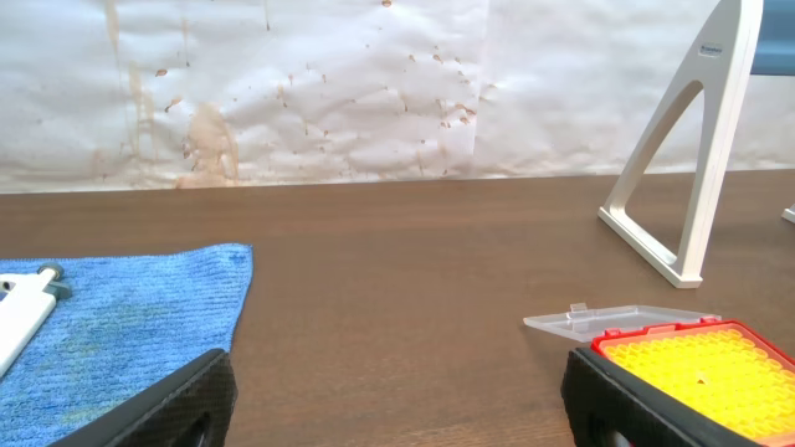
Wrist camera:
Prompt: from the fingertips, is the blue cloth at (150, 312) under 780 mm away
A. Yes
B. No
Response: A.

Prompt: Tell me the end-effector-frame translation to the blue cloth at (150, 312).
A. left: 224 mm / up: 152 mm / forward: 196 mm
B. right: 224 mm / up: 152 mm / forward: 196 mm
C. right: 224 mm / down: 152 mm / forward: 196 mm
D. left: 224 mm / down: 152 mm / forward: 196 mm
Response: D.

